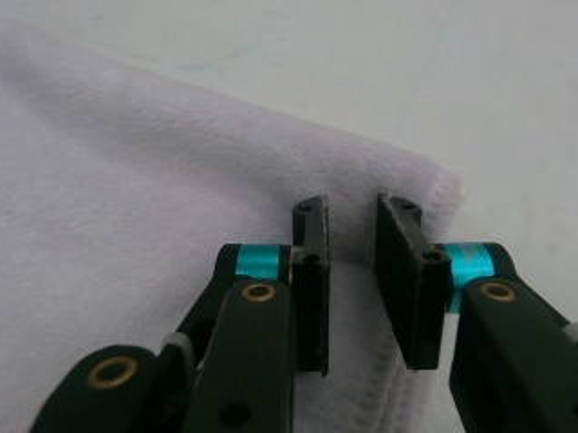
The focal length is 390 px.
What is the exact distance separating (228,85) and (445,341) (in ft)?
0.416

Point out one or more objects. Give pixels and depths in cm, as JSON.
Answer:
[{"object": "folded lavender towel", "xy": [111, 235], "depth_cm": 11.8}]

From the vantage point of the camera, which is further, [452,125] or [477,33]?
[477,33]

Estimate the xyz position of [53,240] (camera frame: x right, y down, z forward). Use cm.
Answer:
(-6.8, 0.7, 11.8)

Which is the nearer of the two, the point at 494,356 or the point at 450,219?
the point at 494,356

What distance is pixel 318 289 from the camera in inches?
3.02

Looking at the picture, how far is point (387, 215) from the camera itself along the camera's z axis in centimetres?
9.4

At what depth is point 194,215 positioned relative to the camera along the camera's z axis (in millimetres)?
121

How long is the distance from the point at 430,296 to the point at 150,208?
87 millimetres

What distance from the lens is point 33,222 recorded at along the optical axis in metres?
0.122

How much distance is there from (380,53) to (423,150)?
0.053 metres

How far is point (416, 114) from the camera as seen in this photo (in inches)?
6.02

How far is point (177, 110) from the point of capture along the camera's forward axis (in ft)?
0.387

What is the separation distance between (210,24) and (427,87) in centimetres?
10.2

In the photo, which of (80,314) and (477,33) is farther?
(477,33)

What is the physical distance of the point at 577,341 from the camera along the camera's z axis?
2.52 inches

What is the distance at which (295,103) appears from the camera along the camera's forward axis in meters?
0.158

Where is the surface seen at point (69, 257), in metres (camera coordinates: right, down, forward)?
(-0.062, 0.012, 0.114)
